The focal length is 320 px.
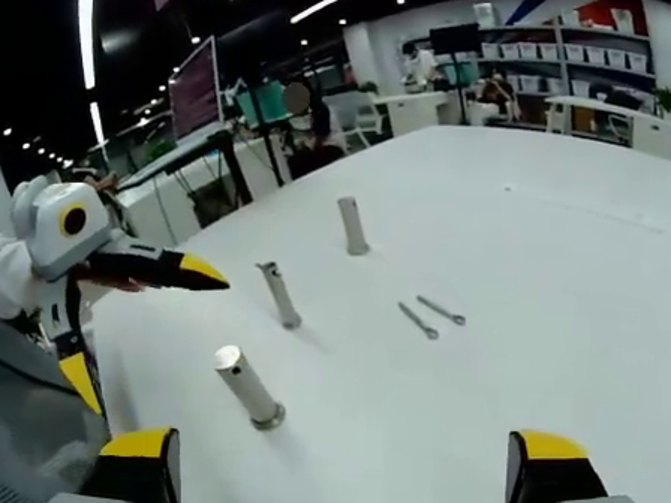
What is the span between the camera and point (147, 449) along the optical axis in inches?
3.82

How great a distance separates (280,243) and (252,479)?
33.2cm

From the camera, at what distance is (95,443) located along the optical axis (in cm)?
19.5

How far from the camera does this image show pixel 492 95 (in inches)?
144.82

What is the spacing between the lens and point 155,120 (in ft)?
14.05

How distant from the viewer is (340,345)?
0.800 ft

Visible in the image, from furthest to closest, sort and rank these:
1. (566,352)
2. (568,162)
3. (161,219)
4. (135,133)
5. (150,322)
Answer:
(135,133) → (161,219) → (568,162) → (150,322) → (566,352)

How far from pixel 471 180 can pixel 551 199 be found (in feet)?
0.50

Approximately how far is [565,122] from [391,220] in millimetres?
4859

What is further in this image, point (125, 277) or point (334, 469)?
point (125, 277)

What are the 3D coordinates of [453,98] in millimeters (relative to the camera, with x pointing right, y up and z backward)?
(1448, 1956, -3465)

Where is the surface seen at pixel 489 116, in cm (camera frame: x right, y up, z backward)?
(196.4, 181.4, -352.9)

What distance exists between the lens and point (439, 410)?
0.17 m

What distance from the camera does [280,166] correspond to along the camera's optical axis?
7.441 ft

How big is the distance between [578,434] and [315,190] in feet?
1.94

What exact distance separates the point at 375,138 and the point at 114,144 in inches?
158.48

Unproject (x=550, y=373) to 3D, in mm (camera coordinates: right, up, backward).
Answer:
(146, -76, -167)

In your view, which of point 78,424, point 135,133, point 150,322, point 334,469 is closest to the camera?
point 334,469

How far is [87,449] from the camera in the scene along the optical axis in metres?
0.18

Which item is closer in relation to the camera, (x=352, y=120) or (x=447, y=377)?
(x=447, y=377)

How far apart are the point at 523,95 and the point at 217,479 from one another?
18.363 feet

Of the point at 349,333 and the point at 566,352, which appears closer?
the point at 566,352

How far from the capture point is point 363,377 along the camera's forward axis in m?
0.21
